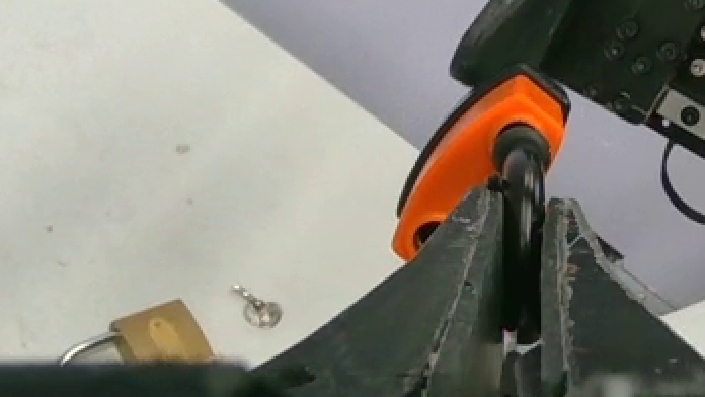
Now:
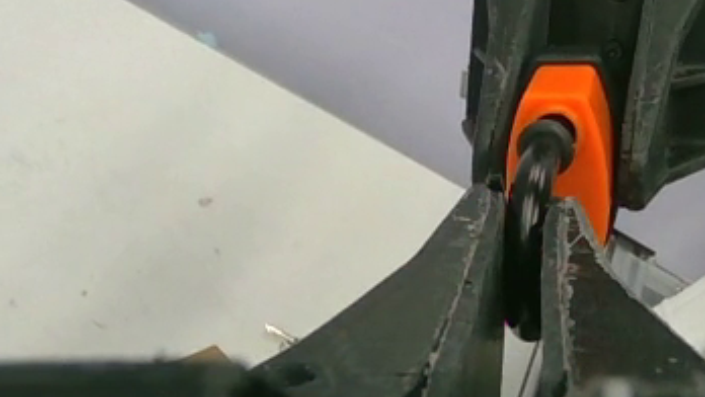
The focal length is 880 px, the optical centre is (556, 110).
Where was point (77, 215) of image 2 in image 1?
[50, 147]
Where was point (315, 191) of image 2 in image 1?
[294, 152]
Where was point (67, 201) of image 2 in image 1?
[41, 130]
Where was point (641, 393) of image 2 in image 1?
on the gripper
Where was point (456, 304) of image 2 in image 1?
on the gripper
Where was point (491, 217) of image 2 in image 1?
on the gripper
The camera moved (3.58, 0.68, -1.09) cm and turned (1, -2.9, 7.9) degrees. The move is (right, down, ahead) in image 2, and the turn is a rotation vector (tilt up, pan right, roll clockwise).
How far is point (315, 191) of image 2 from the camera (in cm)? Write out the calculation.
In image 1: (294, 152)
Lens distortion: small
With the camera's turn undone = (294, 152) rotated by (-1, 2.9, -7.9) degrees = (351, 199)
Parallax in x = 351 − 315 = 36 px
Pixels from centre = 351 − 556 = -205 px
Depth = (focal length × move right − pixels from centre × move ahead) ÷ parallax = (880 × 3.58 − (-205) × (-1.09)) ÷ 36 = (3150.4 − 223.45) ÷ 36 = 2926.95 ÷ 36 = 81.3 cm
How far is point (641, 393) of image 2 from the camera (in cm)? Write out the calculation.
In image 1: it moves with the camera, so can't triangulate
Depth ≈ 3.3 cm
